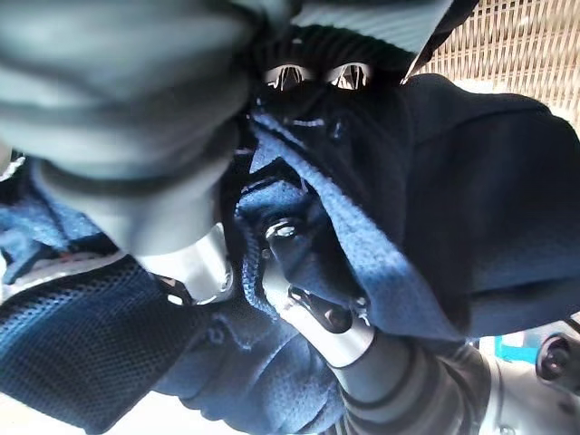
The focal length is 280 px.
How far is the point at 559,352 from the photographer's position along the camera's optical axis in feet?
0.479

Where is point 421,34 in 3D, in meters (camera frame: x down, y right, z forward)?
(-0.045, 0.034, 0.066)

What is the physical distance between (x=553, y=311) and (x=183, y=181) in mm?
113

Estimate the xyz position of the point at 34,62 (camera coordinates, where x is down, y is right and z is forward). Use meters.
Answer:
(-0.022, -0.031, 0.036)

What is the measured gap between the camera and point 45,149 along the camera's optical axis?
4.8cm

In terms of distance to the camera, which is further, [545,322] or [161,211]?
[545,322]

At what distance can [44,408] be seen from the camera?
0.076m

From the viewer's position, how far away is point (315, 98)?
0.256 feet

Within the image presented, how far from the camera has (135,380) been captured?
0.084m

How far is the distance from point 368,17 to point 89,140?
0.201 feet

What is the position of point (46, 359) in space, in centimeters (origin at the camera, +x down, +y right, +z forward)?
(3.4, -6.2, 7.6)

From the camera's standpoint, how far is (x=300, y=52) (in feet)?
0.230

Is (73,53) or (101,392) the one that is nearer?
(73,53)

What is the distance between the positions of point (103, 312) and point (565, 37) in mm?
459

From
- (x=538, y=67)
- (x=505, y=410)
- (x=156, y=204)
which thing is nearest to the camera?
(x=156, y=204)

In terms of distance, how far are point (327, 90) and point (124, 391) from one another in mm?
102

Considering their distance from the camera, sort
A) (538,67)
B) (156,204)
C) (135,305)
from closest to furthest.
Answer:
(156,204) < (135,305) < (538,67)

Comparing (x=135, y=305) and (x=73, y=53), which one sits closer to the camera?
(x=73, y=53)

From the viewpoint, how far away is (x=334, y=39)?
6.8 cm

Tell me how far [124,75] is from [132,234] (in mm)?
38

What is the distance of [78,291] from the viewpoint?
7.9 centimetres

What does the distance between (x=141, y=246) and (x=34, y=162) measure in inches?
1.08

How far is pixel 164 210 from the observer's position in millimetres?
64
